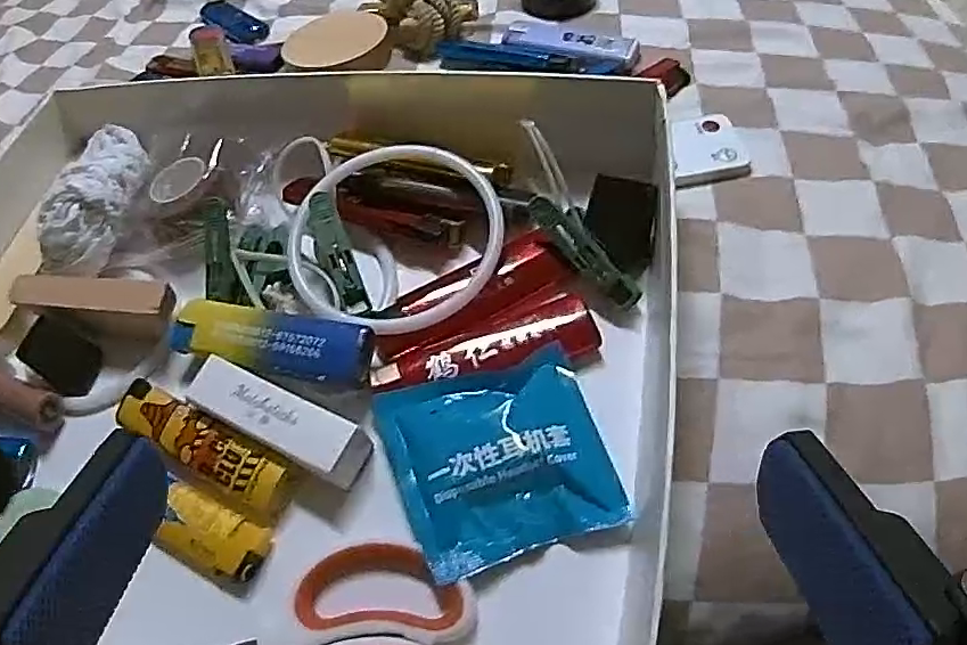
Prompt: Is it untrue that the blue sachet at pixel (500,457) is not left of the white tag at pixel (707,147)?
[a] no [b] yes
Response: b

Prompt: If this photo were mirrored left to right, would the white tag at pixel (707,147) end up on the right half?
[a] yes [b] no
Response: b

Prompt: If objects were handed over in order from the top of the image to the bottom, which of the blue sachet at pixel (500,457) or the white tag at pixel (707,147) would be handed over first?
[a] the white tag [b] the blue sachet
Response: a

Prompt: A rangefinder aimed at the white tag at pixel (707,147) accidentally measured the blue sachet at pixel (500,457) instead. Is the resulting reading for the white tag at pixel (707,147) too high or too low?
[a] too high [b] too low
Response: b

